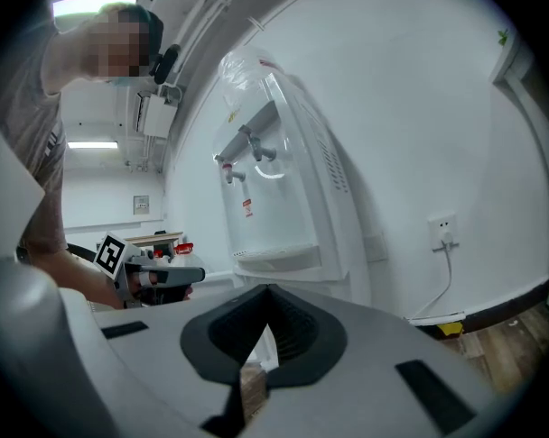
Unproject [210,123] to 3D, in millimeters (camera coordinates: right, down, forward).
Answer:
(-612, -933, 1075)

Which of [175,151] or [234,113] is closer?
[234,113]

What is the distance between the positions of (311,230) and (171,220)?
341.5 cm

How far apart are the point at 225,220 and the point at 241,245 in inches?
3.37

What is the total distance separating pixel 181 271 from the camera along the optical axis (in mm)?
164

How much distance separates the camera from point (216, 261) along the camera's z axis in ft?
3.555

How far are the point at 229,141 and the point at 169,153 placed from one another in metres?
3.641

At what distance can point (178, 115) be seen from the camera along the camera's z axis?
195.6 centimetres

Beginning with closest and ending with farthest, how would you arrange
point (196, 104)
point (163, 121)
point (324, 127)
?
point (324, 127) < point (196, 104) < point (163, 121)

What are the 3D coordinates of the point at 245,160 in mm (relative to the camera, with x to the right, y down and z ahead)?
(-77, -154, 338)

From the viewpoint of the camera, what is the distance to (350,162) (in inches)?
15.51

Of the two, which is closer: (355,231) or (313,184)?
(313,184)

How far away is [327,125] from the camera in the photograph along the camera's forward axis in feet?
1.395

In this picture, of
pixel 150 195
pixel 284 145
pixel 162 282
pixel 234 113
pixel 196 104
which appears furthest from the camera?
pixel 150 195

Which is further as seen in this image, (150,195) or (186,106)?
(150,195)

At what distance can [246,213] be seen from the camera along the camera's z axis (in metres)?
0.344

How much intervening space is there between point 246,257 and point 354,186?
1.259 ft

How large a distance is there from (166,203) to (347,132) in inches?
163.27

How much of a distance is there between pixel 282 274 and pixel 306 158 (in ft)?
0.661

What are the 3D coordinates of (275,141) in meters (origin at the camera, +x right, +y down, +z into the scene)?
(0.004, -0.167, 0.267)

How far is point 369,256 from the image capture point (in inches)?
14.52

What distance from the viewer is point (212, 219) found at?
42.14 inches

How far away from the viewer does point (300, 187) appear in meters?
0.236
